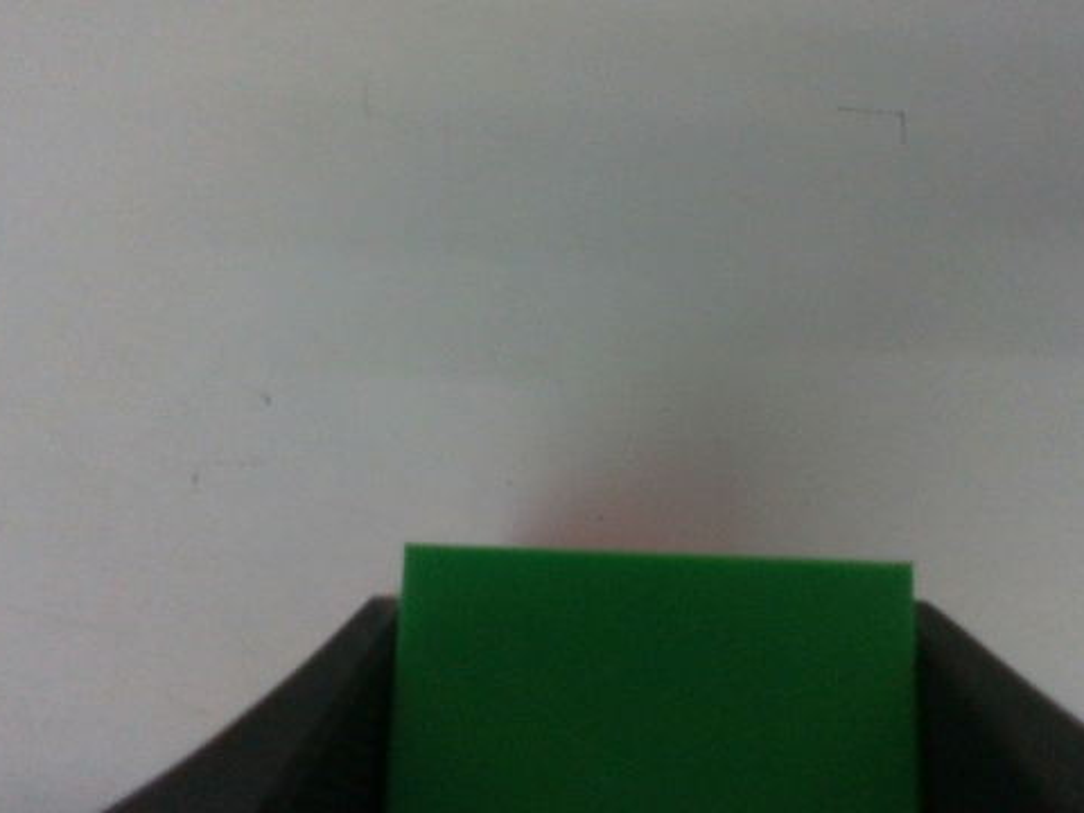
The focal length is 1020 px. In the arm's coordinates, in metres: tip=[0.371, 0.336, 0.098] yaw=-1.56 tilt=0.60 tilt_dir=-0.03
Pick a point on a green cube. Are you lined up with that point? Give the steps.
Green cube: at (651, 676)
Spot straight below the gripper: (642, 676)
Error right in the image ≈ 0.000 m
Error up in the image ≈ 0.000 m
Image right, in the arm's axes = (cos(yaw), sin(yaw)) = (cos(-1.56), sin(-1.56)) = (0.011, -1.000)
Image up, in the arm's axes = (-sin(yaw), cos(yaw)) = (1.000, 0.011)
Move = error right × image right + error up × image up = 0.000 × (0.011, -1.000) + 0.000 × (1.000, 0.011) = (0.000, 0.000) m
Goal = tip + move = (0.371, 0.336) + (0.000, 0.000) = (0.371, 0.336) m
Length of the move = √(0.000² + 0.000²) = 0.000 m
Lined up (within 0.02 m)? 0.000 < 0.02, so yes
